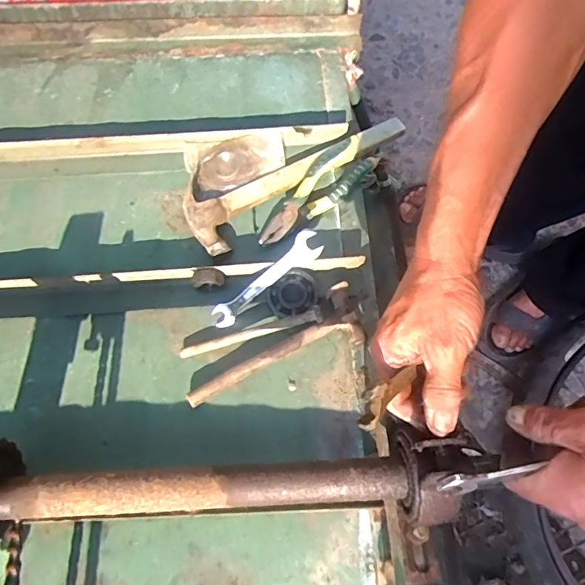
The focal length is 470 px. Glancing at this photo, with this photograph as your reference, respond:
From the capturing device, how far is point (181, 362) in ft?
1.76

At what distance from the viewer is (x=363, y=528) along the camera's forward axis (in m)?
0.47

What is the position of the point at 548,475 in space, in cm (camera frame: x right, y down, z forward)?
(15.8, 11.3, 29.0)

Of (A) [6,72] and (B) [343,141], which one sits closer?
(B) [343,141]

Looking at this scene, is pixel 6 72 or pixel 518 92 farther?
pixel 6 72

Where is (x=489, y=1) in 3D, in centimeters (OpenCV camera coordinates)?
(12.0, -17.7, 28.7)

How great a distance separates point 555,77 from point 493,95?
0.140ft

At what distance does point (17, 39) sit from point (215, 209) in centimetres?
45.0

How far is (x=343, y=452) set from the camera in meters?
0.49

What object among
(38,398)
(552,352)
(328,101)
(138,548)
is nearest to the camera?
(138,548)

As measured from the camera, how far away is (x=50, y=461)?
1.562 feet

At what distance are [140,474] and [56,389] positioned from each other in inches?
9.14

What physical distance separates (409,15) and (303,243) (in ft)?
2.58

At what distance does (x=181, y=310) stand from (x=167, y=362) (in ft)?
0.21

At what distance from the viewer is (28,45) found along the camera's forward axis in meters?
0.73

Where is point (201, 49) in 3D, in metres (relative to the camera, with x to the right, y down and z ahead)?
(-0.143, -0.381, 0.741)

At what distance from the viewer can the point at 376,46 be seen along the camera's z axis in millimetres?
1026

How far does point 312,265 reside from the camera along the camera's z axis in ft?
1.83

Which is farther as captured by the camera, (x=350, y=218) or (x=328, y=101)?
(x=328, y=101)

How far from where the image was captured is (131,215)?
2.030ft

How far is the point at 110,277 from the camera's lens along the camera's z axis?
21.61 inches

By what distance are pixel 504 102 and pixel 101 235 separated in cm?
48.9

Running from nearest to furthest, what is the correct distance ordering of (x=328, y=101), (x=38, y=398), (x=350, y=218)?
1. (x=38, y=398)
2. (x=350, y=218)
3. (x=328, y=101)
